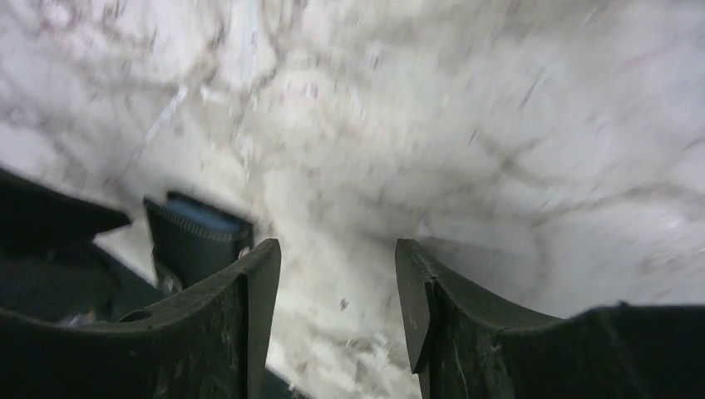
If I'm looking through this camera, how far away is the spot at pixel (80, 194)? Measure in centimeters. It's 31.1 centimeters away.
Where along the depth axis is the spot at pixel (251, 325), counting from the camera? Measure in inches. About 4.1 inches.
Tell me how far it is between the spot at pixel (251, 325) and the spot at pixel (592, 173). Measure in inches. Around 4.5 inches, point to point.
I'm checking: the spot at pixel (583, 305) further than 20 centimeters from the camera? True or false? false
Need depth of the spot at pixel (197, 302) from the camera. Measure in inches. That's 3.2 inches.
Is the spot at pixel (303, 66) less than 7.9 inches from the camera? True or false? true
